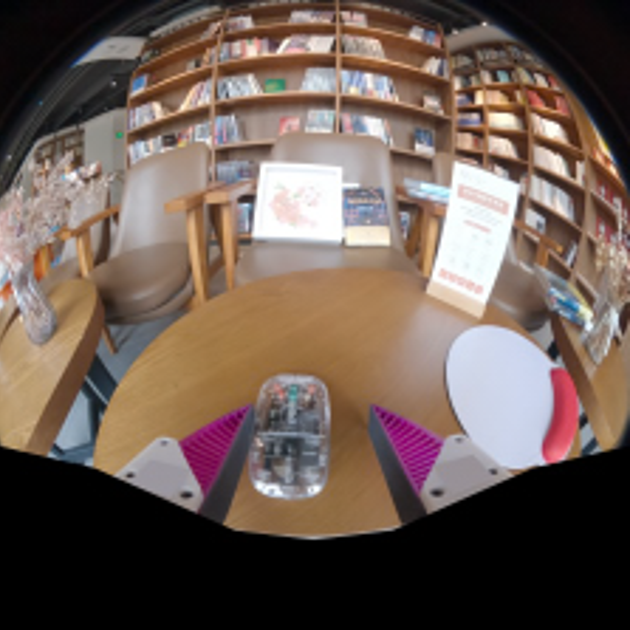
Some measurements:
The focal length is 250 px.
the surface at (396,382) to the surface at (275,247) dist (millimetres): 628
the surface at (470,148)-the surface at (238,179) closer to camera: surface at (238,179)
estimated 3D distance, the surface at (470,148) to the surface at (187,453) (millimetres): 3779
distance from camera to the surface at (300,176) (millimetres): 768
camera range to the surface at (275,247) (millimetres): 758
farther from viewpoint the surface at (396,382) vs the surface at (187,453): surface at (396,382)
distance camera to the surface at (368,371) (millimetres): 251
